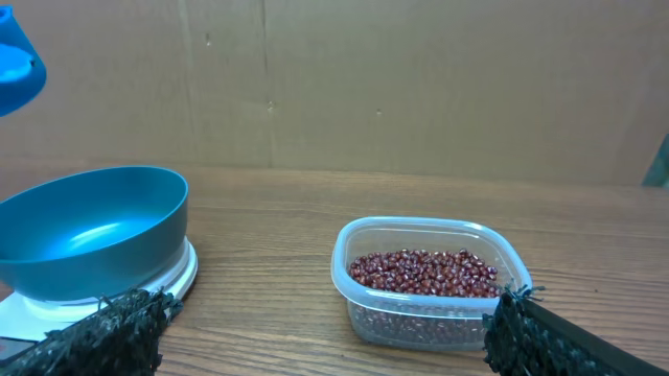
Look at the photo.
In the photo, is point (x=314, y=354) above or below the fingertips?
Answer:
below
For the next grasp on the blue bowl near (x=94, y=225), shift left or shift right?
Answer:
left
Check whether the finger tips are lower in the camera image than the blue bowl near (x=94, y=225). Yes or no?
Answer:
yes
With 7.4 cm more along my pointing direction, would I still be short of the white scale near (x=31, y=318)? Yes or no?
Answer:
yes
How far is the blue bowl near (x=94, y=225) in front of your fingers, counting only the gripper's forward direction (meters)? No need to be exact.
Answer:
roughly 0.25 m
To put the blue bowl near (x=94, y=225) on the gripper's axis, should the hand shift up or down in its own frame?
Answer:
down
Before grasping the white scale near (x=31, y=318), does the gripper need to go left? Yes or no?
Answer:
yes
